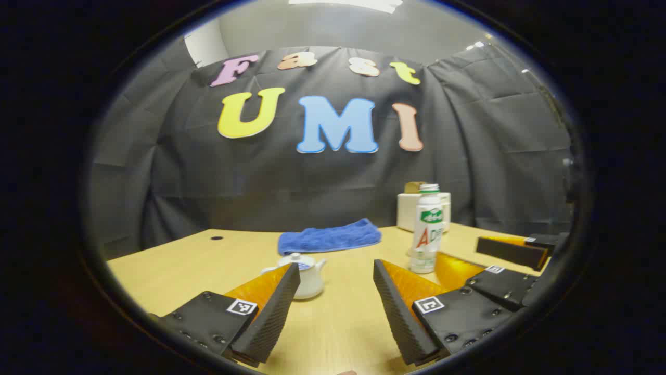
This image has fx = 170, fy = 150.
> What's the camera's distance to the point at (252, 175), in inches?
about 27.2 in
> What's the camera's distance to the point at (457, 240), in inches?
about 16.3 in
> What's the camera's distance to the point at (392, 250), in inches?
about 17.5 in
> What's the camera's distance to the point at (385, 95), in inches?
about 27.6 in
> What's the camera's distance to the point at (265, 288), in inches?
about 3.4 in
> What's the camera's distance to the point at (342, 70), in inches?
about 27.1 in
